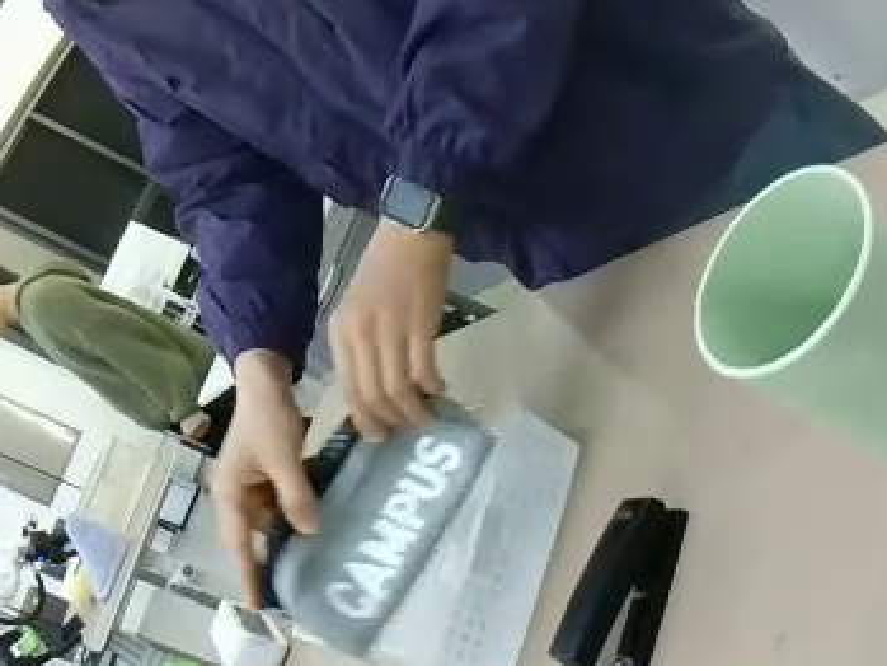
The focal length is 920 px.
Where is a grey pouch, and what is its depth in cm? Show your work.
Location: (390, 494)
Opposite edges: (305, 627), (418, 428)
Apparent size = sqrt((418 - 305)**2 + (627 - 428)**2) = 229 px
Real size ~ 15.4 cm
Distance = focal length * real size / apparent size = 920 * 15.4 / 229 = 61.9 cm
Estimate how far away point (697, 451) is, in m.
0.561
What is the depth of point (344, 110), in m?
0.722
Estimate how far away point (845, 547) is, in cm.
42.3
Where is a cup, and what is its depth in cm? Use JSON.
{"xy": [857, 372], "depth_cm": 29.7}
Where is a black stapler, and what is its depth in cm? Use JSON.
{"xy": [626, 575], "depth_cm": 51.9}
